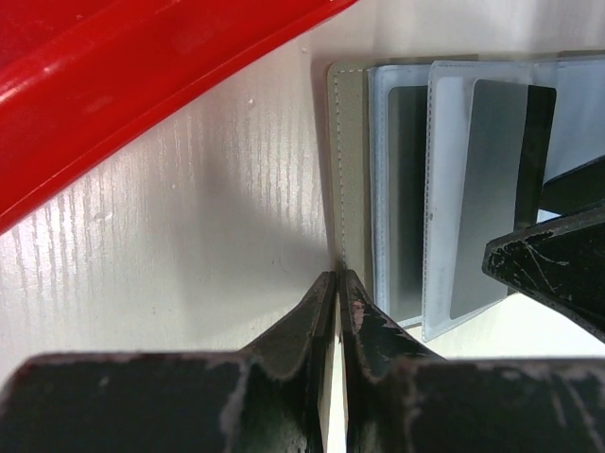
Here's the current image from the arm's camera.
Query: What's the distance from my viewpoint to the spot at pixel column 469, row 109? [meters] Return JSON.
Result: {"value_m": 0.128}
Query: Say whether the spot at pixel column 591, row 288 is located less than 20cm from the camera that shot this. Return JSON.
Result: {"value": true}
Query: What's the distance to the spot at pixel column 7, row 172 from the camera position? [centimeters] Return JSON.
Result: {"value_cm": 7.7}
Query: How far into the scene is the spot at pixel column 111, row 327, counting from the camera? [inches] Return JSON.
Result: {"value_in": 5.0}
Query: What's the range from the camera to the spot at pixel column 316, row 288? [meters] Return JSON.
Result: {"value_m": 0.121}
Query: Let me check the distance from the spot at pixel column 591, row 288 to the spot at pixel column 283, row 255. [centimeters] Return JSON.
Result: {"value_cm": 9.1}
